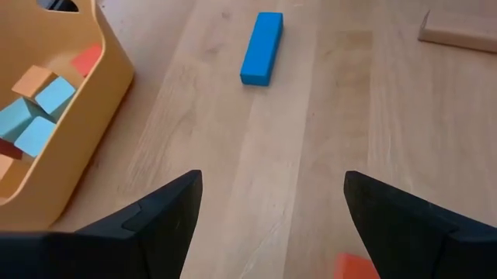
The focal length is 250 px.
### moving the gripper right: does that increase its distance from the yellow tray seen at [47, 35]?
yes

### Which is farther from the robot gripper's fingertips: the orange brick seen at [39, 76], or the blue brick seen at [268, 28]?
the orange brick

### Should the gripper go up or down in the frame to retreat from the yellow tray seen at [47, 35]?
down

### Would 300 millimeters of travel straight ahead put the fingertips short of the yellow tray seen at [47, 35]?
no

